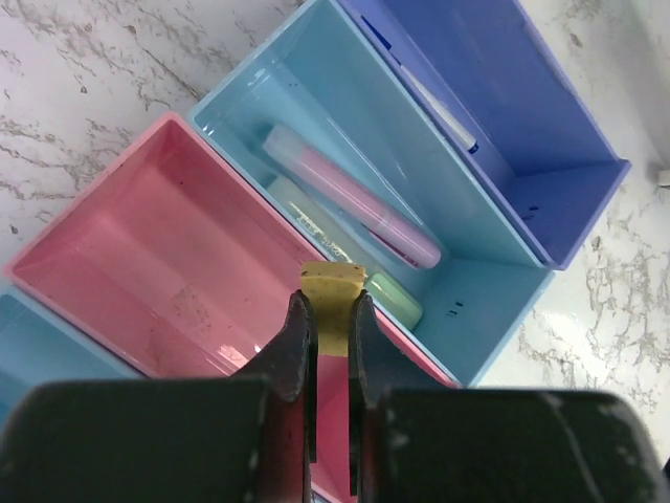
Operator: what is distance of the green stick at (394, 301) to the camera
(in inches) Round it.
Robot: 9 inches.
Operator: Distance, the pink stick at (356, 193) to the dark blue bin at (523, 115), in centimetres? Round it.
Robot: 11 centimetres.
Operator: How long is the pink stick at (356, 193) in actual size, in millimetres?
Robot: 115 millimetres.
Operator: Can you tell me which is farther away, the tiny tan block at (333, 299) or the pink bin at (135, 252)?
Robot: The pink bin.
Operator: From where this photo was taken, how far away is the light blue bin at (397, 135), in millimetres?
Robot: 196 millimetres.
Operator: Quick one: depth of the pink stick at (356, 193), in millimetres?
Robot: 217 millimetres.
